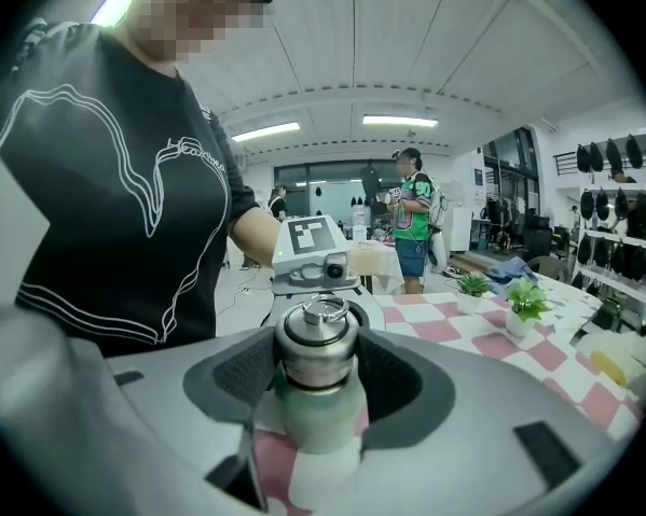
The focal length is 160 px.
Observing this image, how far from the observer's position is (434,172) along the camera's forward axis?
330.5 cm

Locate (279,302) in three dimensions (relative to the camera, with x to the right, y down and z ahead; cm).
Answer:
(-4.6, 4.7, 16.6)

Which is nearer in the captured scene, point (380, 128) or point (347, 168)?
point (380, 128)

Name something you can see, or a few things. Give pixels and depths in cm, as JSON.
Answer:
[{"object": "lid", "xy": [315, 349], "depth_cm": 8.1}]

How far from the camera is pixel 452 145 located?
9.442 feet

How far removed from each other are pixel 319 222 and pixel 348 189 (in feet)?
13.840

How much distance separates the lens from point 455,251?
3.286m

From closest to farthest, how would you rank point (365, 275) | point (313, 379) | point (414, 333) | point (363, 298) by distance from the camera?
1. point (313, 379)
2. point (363, 298)
3. point (414, 333)
4. point (365, 275)

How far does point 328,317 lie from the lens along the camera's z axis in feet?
0.292

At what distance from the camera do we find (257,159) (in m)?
3.739

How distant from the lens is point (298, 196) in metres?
4.169

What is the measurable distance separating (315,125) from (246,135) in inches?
51.92

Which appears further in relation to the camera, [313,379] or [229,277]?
[229,277]

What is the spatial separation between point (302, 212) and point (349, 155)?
1937 millimetres

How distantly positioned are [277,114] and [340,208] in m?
2.599

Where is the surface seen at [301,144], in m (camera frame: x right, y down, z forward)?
(-0.504, -2.732, 3.387)

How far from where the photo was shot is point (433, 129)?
7.768 ft

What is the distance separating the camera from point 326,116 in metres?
2.276
